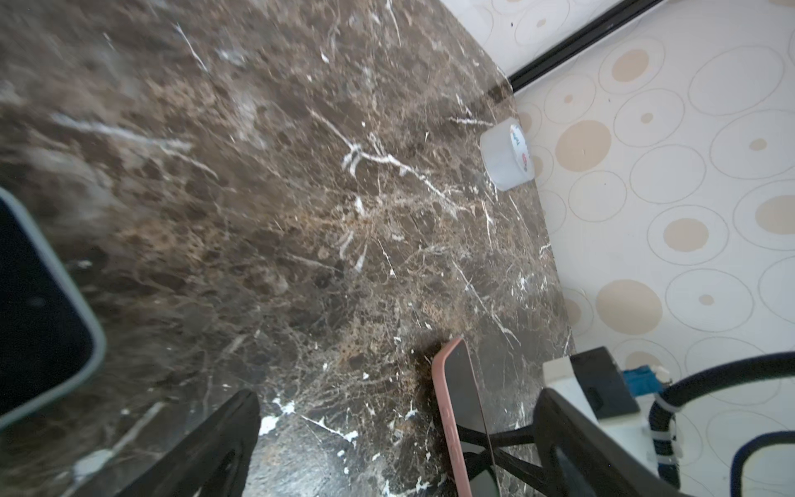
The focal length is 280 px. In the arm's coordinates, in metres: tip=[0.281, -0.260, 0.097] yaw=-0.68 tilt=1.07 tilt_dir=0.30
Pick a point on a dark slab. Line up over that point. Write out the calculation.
Dark slab: pixel (280, 273)
Going straight down, the gripper lands at: (274, 391)
Gap right in the image ≈ -0.006 m, after correcting for the viewing angle (in raw pixels, the point is right of the landing spot)
Gap up in the image ≈ 0.061 m
Image right, in the arm's axes = (cos(yaw), sin(yaw)) = (cos(-0.68), sin(-0.68)) = (0.778, -0.629)
Image up, in the arm's axes = (-sin(yaw), cos(yaw)) = (0.629, 0.778)
Move = gap right · image right + gap up · image up = -0.006 · (0.778, -0.629) + 0.061 · (0.629, 0.778) = (0.034, 0.051) m
Goal = tip + move = (0.281, -0.260) + (0.034, 0.051) = (0.315, -0.209) m
Length of the move = √(0.034² + 0.051²) = 0.061 m
Lined up to begin with (within 0.02 m)? 0.061 ≥ 0.02, so no
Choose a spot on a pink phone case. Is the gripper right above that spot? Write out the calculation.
Pink phone case: pixel (437, 368)
Going straight down, the gripper lands at: (274, 391)
Gap right in the image ≈ 0.122 m
Gap up in the image ≈ 0.008 m
Image right, in the arm's axes = (cos(yaw), sin(yaw)) = (cos(-0.68), sin(-0.68)) = (0.778, -0.629)
Image up, in the arm's axes = (-sin(yaw), cos(yaw)) = (0.629, 0.778)
Move = gap right · image right + gap up · image up = 0.122 · (0.778, -0.629) + 0.008 · (0.629, 0.778) = (0.100, -0.071) m
Goal = tip + move = (0.281, -0.260) + (0.100, -0.071) = (0.381, -0.331) m
Length of the move = √(0.100² + (-0.071)²) = 0.123 m
Lined up (within 0.02 m)? 0.123 ≥ 0.02, so no
